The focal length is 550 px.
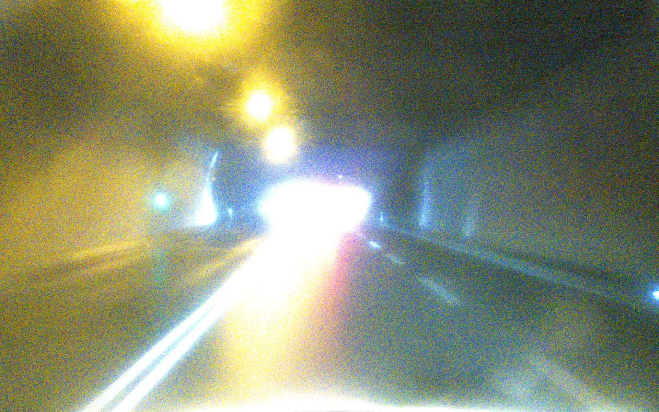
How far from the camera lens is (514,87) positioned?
1591 cm

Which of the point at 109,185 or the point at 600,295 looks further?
the point at 109,185

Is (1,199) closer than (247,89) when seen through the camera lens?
Yes

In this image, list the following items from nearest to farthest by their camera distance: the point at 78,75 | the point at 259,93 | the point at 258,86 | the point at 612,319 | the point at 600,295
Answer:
1. the point at 612,319
2. the point at 600,295
3. the point at 78,75
4. the point at 258,86
5. the point at 259,93

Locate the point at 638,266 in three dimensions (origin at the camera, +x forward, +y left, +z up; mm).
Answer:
(11915, -6525, -1318)

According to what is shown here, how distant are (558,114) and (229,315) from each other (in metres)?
11.4

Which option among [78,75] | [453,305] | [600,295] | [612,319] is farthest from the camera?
[78,75]

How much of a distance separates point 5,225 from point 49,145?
283 cm

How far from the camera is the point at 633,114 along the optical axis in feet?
39.6

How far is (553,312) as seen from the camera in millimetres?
8037

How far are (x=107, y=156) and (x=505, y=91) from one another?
12684 mm

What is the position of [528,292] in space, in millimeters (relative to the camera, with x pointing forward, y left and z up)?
(10088, -3526, -1550)

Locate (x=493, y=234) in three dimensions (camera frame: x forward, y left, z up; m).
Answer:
(22.68, -6.48, -1.24)

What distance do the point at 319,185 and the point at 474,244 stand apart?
11.0 m

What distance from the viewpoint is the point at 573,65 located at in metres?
13.2

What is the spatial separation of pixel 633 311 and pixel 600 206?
19.9ft

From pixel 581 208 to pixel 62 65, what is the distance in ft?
45.0

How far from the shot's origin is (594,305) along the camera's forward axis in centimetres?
872

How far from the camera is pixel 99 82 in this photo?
15.7 metres

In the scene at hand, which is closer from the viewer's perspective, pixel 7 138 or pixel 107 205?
pixel 7 138

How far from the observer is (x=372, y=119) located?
2306 cm

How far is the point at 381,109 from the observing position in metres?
19.9

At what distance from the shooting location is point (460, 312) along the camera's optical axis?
317 inches
